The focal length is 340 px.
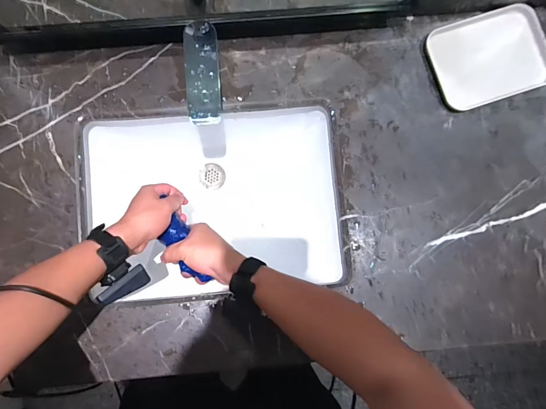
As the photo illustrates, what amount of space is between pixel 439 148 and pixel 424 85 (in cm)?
11.5

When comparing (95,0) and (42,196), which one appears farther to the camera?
(95,0)

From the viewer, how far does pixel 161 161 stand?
0.734 metres

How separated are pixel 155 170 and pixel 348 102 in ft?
1.339

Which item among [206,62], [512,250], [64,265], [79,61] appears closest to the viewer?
[64,265]

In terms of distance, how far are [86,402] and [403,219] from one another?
137.5 centimetres

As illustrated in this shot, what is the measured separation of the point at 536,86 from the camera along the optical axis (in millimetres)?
671

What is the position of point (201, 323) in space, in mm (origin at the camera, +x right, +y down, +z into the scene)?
(-118, 196, 540)

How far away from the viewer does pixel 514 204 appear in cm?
64.7

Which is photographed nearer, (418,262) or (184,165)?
(418,262)

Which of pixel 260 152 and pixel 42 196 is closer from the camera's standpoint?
pixel 42 196

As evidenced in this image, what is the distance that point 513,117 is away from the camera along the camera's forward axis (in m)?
0.675

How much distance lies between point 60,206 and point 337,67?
528mm

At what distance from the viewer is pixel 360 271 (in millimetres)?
594

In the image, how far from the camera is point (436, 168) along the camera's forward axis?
635 millimetres

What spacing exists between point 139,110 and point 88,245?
0.908 ft

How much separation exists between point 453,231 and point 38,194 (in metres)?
0.699

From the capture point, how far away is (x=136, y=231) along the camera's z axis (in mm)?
433

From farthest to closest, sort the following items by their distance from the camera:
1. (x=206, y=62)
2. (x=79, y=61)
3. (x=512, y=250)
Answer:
(x=512, y=250), (x=79, y=61), (x=206, y=62)

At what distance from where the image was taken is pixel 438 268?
61.3cm

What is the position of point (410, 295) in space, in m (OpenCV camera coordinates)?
(0.227, 0.155, 0.598)

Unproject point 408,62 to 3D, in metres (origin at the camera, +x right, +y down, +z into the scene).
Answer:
(0.232, -0.246, 0.656)

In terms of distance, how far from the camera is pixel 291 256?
681 mm
